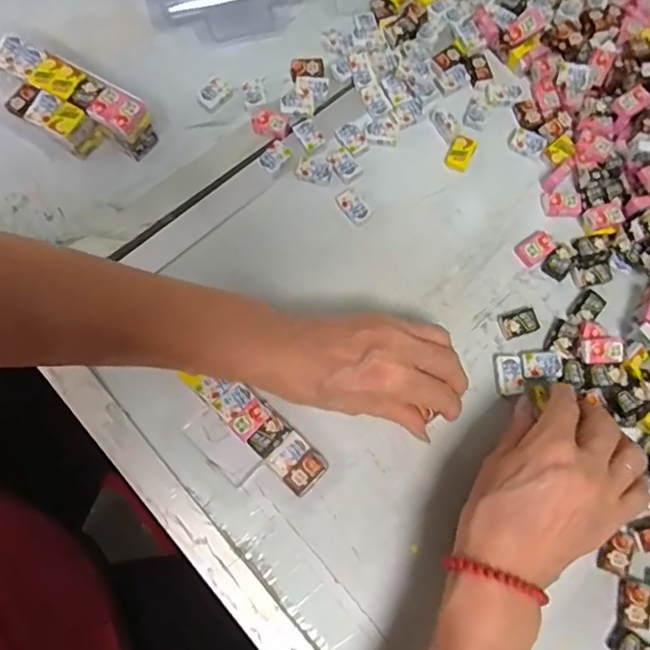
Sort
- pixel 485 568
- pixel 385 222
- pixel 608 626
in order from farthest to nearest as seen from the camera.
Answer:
1. pixel 385 222
2. pixel 608 626
3. pixel 485 568

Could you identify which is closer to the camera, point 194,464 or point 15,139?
point 194,464

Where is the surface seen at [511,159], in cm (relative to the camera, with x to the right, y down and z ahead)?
(14.6, -13.0, 43.2)

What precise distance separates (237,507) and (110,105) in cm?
29.3

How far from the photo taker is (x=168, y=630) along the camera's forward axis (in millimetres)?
448

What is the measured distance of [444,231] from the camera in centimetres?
41.7

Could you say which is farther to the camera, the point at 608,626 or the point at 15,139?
the point at 15,139

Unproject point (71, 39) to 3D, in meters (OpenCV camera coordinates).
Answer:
(-0.203, -0.229, 0.463)

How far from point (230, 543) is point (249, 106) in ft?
1.064

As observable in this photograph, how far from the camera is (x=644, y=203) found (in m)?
0.395

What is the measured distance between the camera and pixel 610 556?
338mm

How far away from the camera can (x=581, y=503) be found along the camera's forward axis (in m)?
0.280

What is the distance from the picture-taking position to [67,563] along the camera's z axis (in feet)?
1.264

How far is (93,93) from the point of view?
0.411 meters

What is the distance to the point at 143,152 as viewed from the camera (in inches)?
17.09

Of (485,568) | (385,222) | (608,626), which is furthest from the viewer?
(385,222)

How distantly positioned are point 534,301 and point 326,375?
7.21 inches

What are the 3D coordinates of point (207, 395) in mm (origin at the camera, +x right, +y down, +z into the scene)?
(-77, 47, 369)

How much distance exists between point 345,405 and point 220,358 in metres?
0.076

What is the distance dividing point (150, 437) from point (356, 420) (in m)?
0.137

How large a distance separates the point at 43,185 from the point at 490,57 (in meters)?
0.363

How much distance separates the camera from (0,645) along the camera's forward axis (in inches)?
11.43

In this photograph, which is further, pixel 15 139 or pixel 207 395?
pixel 15 139
